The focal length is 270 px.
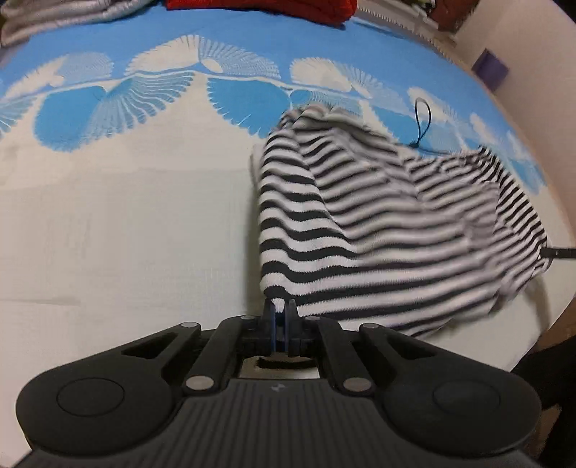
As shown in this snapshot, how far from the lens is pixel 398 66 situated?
24.08 inches

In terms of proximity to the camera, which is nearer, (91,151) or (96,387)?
(96,387)

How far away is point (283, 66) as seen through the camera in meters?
0.42

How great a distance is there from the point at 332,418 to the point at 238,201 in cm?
24.2

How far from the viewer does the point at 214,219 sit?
0.839 ft

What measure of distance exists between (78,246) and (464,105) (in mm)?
1039

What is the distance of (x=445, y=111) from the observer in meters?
0.56

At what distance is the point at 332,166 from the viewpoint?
24.0 centimetres

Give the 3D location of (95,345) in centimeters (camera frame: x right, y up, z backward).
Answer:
(-15.8, -8.9, -17.6)

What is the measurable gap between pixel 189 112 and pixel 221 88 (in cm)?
7.7

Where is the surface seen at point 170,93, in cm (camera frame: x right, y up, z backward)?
(-15.7, 20.9, -31.5)

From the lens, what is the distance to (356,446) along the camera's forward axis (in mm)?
40

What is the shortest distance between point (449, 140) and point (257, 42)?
471 millimetres

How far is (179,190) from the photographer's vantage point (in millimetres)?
258

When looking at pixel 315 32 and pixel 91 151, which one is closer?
pixel 91 151

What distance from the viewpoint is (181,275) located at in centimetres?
22.4

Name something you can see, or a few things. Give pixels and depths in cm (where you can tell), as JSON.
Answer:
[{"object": "striped garment", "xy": [378, 223]}, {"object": "blue-and-white bedspread", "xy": [143, 215], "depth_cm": 23.6}, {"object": "black looped cord", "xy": [422, 119]}]

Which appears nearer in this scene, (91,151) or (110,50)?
(91,151)
